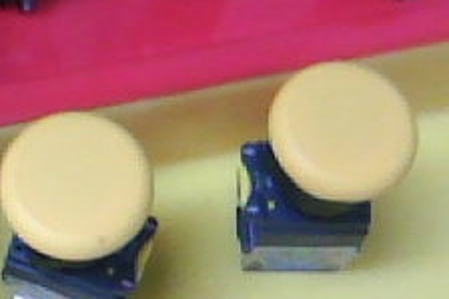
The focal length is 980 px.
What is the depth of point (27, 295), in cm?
29.3
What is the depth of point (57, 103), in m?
0.297
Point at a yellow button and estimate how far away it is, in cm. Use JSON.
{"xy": [75, 177], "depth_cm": 23.9}
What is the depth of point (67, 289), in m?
0.274
